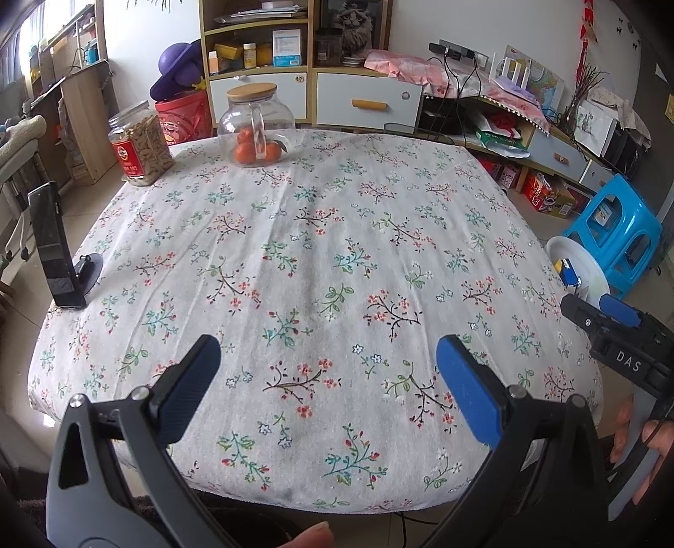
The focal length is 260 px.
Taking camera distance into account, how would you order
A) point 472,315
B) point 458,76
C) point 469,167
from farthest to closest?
point 458,76 > point 469,167 > point 472,315

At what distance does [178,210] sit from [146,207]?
2.81 inches

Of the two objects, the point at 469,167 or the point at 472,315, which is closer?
the point at 472,315

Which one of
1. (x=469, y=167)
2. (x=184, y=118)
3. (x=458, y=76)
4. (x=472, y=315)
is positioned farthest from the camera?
(x=184, y=118)

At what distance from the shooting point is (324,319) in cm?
23.4

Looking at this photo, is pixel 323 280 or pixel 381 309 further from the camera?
pixel 323 280

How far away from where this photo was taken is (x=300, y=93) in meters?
0.76

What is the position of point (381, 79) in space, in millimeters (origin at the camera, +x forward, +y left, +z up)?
(696, -183, 625)

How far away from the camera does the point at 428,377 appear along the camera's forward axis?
0.651 ft

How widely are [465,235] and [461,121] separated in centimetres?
78.5

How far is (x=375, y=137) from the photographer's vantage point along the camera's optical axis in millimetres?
490

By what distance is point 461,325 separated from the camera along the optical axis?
232mm

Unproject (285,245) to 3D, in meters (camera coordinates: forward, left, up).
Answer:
(0.287, 0.046, 0.022)

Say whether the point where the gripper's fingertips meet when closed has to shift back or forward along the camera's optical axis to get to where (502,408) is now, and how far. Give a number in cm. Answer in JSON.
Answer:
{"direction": "back", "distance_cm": 7.5}

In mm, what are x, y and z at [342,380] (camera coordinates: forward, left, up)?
(197, -12, -94)

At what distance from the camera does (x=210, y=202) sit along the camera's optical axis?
1.101 feet

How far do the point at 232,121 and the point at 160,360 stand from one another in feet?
1.14

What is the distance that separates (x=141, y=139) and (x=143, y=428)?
1.550ft

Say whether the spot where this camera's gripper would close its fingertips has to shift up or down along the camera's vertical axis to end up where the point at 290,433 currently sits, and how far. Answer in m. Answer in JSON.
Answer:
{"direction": "down", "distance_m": 0.092}

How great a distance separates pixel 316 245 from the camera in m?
0.29

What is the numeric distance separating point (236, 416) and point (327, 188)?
12.30 inches

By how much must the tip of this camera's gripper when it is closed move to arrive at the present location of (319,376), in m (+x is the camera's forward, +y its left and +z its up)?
(0.068, 0.006, -0.056)

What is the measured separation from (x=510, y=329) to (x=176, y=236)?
1.358 feet

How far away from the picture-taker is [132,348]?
0.19m

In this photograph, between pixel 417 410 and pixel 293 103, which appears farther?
pixel 293 103

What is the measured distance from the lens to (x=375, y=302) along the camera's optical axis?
9.78 inches

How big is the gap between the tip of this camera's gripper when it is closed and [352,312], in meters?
0.11
